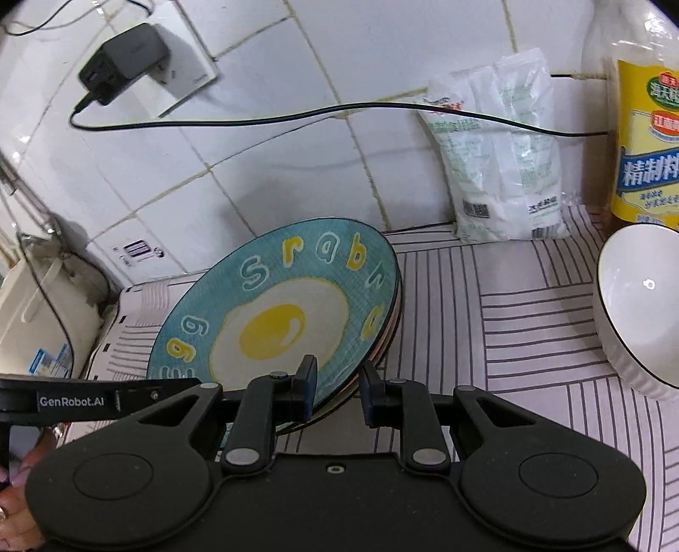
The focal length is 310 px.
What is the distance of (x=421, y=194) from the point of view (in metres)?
0.28

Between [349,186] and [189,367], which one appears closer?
[189,367]

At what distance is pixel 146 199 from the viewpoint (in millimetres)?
328

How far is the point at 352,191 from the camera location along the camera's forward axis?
0.948ft

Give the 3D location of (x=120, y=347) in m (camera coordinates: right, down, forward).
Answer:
(-0.318, 0.086, 0.389)

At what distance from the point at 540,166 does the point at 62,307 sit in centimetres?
63.5

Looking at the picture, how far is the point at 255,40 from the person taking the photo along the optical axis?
0.18 m

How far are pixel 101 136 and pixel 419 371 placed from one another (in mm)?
399

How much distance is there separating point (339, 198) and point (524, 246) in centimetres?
17.8

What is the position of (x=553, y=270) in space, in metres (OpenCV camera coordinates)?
(0.174, -0.015, 0.204)

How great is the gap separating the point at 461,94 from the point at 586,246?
161mm

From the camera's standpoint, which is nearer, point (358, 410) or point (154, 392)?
point (154, 392)

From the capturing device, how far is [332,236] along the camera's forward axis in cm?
23.4

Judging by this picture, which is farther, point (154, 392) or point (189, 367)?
point (189, 367)

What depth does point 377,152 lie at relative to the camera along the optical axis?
253mm

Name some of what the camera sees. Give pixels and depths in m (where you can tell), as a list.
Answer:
- rice cooker (37, 314)
- white seasoning bag (501, 169): 0.185 m
- wall charger (123, 64): 0.138 m
- white bowl (635, 309)
- pink plate (389, 339)
- black cable (296, 116)

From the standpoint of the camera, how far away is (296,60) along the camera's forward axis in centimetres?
19.5

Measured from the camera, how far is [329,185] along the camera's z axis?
288mm
